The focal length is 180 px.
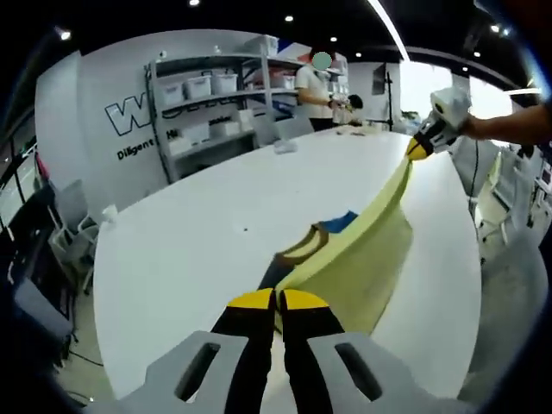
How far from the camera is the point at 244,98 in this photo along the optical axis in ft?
8.533

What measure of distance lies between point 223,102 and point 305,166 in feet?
7.824

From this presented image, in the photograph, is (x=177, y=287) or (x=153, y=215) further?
(x=153, y=215)

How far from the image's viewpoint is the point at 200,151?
231.8cm

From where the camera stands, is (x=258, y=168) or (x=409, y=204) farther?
(x=258, y=168)

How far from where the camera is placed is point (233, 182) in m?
0.722

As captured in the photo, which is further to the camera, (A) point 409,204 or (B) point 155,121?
(B) point 155,121

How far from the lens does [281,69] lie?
2.746 meters

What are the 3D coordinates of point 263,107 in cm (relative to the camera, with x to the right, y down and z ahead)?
(-28.7, -175.1, 288.7)

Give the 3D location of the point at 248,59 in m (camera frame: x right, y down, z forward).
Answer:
(-0.446, -2.116, 1.989)

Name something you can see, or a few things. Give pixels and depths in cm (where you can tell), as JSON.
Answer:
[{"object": "white table", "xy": [190, 250], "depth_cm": 39.9}, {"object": "garment", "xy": [358, 259]}]

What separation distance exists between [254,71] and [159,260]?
321.4 cm

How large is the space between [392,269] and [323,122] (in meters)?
1.671

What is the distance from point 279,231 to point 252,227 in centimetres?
7.2

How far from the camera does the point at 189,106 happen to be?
2.053 metres

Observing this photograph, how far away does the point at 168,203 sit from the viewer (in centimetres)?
63.1

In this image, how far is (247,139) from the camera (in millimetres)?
2841

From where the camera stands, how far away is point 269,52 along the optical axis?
2.064 metres
